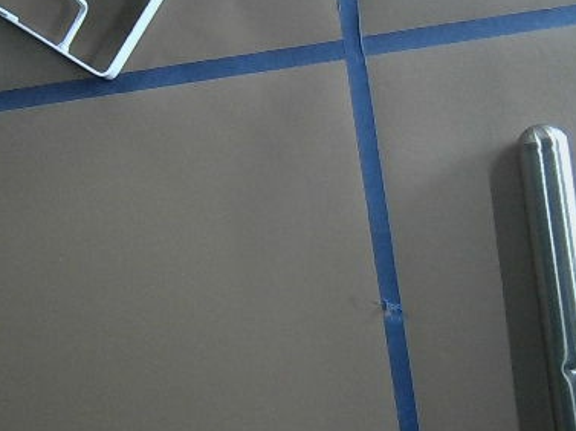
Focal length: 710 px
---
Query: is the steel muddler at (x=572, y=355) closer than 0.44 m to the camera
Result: Yes.
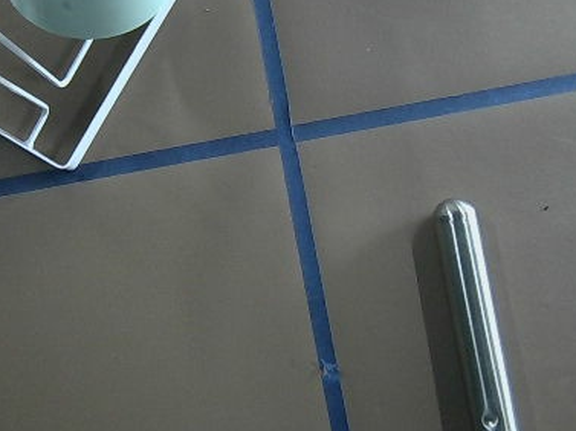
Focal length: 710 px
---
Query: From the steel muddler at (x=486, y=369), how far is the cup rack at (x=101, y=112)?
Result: 0.253 m.
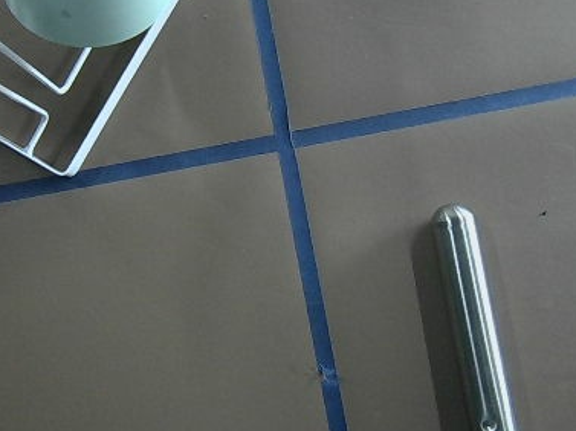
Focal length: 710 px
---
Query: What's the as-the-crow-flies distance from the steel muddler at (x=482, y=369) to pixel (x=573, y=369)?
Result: 0.059 m.
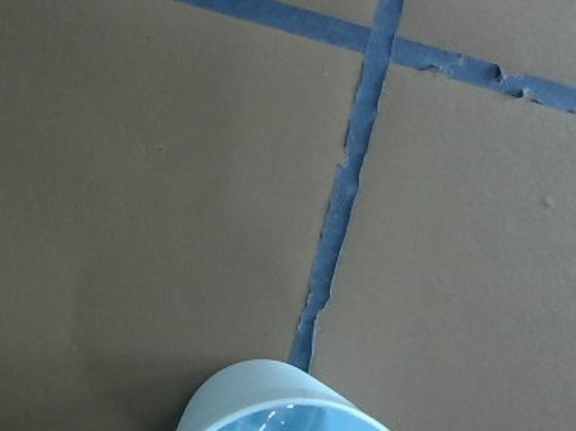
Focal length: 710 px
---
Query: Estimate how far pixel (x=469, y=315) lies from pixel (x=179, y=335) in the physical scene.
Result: 0.110 m.
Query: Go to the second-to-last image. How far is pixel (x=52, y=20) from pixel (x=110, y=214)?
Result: 0.132 m.
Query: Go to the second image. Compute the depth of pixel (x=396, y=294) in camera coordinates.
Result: 0.400 m.
